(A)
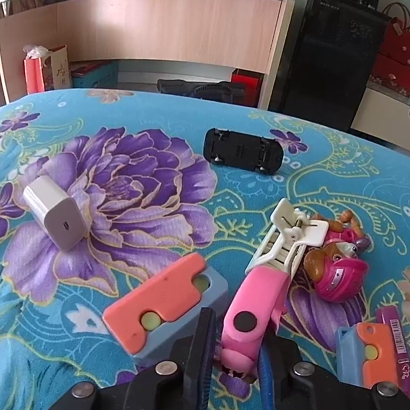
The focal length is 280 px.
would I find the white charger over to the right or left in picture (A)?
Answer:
Left
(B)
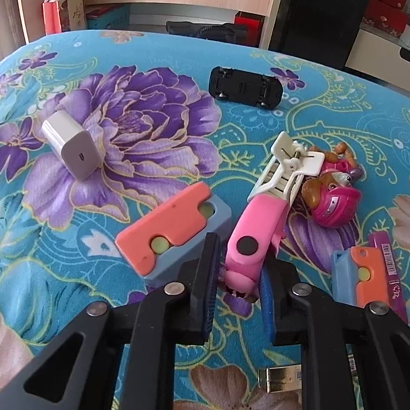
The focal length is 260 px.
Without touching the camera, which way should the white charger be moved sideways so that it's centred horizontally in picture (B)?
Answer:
Right
